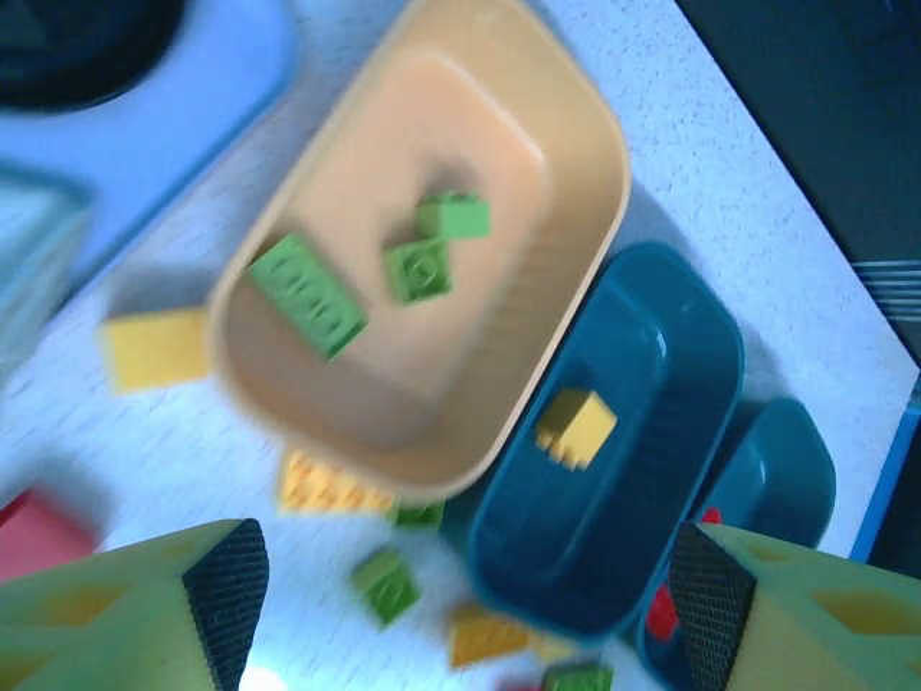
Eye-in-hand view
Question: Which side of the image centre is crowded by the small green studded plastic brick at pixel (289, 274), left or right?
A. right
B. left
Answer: B

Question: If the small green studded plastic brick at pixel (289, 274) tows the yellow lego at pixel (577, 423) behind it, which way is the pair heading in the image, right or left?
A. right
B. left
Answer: B

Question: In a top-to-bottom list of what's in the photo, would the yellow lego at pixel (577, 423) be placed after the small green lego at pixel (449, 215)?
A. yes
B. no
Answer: A

